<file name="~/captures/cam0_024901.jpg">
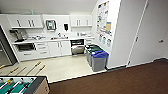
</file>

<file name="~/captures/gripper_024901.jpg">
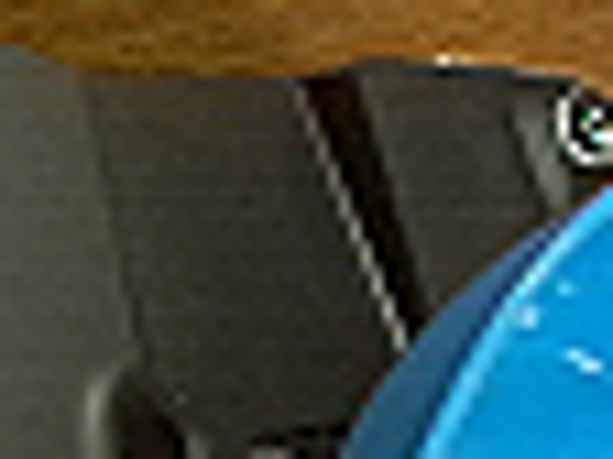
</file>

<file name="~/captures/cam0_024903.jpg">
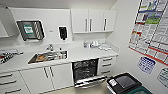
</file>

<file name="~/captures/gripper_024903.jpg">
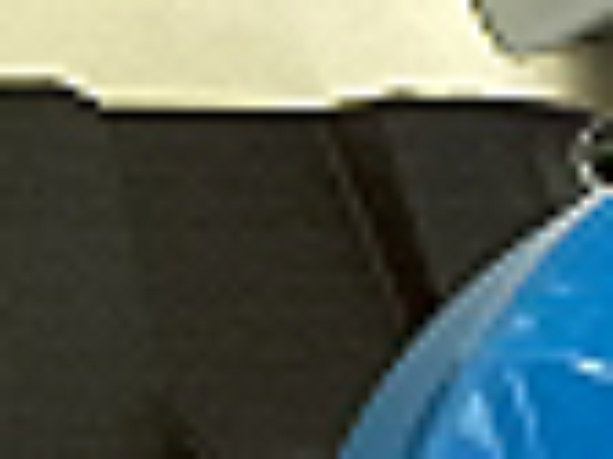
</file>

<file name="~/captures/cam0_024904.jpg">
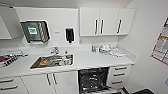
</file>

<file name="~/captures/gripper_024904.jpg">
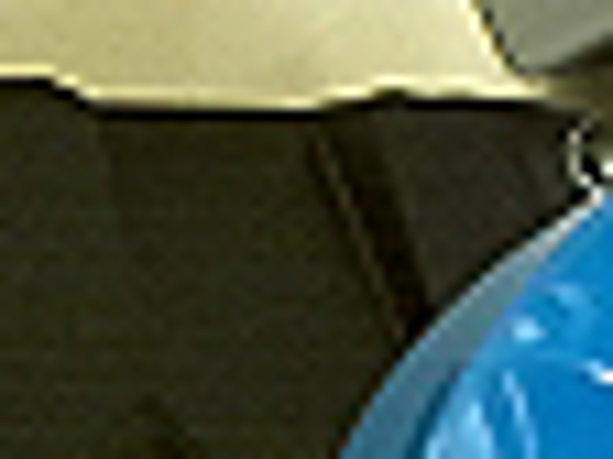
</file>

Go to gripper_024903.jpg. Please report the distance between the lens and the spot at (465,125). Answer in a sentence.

From the lens, the spot at (465,125) is about 27.9 in away.

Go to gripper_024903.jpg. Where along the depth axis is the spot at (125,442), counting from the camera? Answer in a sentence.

The spot at (125,442) lies at roughly 18.6 in from the camera.

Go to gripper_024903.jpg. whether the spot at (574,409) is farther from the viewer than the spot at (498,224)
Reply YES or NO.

NO

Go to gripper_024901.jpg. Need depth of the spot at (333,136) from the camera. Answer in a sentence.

The spot at (333,136) sits 26.7 in from the camera.

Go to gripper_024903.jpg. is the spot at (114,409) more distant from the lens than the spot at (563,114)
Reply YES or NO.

NO

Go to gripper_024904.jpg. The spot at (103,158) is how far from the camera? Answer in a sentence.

The spot at (103,158) is at a depth of 21.1 in.

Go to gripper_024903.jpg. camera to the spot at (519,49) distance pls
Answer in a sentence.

The z-distance from the camera to the spot at (519,49) is 44.0 in.

